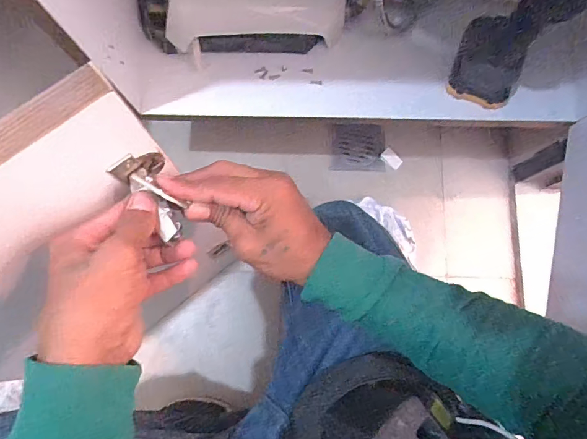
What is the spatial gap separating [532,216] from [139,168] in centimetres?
68.6

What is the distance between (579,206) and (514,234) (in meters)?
0.22

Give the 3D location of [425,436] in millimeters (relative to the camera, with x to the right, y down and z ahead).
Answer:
(97, 160, 296)

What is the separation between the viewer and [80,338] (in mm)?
246

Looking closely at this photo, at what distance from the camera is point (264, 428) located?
1.371 ft

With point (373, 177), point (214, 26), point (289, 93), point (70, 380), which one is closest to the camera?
point (70, 380)

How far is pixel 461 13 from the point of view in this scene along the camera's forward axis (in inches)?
19.68

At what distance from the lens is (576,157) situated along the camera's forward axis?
1.797 feet

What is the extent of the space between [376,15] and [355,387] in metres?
0.47

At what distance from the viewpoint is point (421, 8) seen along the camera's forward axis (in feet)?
1.72

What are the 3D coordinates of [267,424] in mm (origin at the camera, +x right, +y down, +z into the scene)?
(-27, 214, 420)

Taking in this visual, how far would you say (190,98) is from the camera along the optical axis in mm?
580

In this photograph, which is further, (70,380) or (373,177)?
(373,177)

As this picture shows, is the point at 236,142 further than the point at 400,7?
Yes

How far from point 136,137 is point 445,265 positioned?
0.60 meters

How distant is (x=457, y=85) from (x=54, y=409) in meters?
0.57

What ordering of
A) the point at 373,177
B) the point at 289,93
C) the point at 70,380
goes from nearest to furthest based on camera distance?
the point at 70,380 < the point at 289,93 < the point at 373,177

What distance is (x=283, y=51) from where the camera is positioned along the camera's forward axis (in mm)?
559

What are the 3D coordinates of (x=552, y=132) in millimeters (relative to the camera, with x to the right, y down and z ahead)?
(407, -137, 632)

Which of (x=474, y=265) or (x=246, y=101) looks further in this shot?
(x=474, y=265)

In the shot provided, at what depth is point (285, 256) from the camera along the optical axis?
319 millimetres

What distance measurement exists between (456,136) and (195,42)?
0.49 m

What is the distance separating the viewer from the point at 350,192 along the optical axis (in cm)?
79.5
